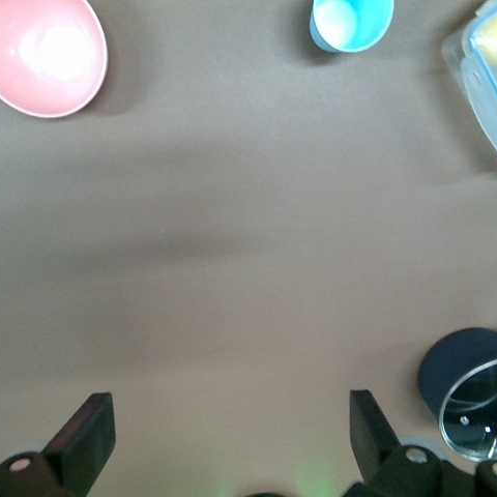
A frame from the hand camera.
Input: find the forward offset of the brighter blue cup at column 344, row 25 from the fingertips along the tool axis
Answer in a sentence.
Output: The gripper's remaining advance to be level with the brighter blue cup at column 344, row 25 is 12.8 inches.
Input: how much to move the arm left or right and up or down so it lines up with the brighter blue cup at column 344, row 25
Answer in a sentence.
Output: For a straight-on approach to the brighter blue cup at column 344, row 25, shift the end effector 4.3 inches to the right and 11.1 inches up.
